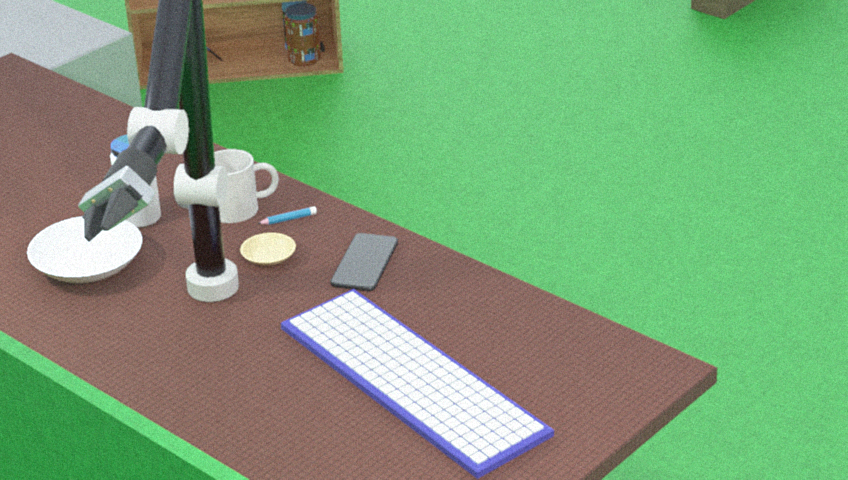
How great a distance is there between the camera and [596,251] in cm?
388.6

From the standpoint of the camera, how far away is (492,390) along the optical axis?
2332 millimetres

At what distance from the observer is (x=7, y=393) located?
1.945m

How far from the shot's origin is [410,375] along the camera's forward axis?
7.747ft

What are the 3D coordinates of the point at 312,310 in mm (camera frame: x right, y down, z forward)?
(-160, 101, 2500)

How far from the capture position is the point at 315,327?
8.098 feet

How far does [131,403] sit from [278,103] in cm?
224.9

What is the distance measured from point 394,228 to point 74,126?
0.668 meters

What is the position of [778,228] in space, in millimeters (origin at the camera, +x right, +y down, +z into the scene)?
(801, -26, 3941)

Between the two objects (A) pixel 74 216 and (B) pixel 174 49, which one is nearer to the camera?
(B) pixel 174 49

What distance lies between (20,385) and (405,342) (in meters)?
0.664

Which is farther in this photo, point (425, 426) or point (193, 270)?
point (193, 270)

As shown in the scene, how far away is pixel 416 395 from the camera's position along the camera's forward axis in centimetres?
232.3

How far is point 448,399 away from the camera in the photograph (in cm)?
231.9

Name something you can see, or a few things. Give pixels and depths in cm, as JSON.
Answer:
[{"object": "marker", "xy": [289, 216], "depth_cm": 273.5}, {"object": "mug", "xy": [242, 185], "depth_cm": 271.4}]

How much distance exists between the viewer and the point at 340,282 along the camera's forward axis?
2.574 metres

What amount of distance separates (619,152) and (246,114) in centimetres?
96.7

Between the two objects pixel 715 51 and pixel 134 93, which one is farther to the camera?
pixel 715 51
